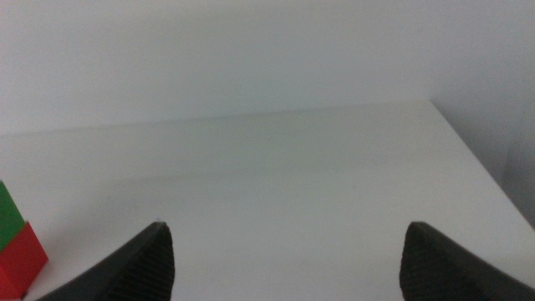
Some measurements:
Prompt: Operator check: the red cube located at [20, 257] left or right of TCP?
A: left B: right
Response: A

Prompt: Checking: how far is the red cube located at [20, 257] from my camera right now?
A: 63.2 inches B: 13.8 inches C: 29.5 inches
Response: B

